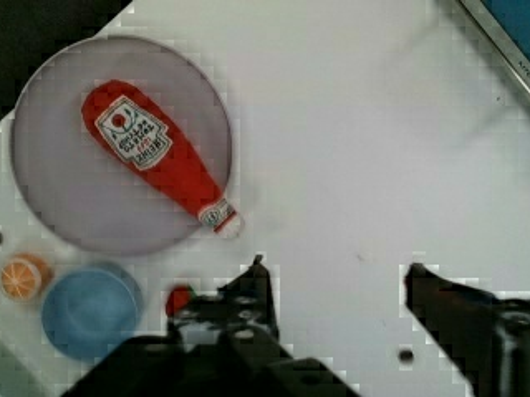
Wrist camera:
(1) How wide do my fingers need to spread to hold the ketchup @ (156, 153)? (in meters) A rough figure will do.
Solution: 0.06 m.
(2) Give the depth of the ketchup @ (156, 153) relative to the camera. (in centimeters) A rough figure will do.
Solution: 54 cm.
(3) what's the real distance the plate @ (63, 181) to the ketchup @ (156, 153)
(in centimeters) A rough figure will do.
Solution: 12 cm.
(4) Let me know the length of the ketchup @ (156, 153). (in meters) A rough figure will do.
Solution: 0.21 m.
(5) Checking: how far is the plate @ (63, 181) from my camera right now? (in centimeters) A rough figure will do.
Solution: 57 cm.
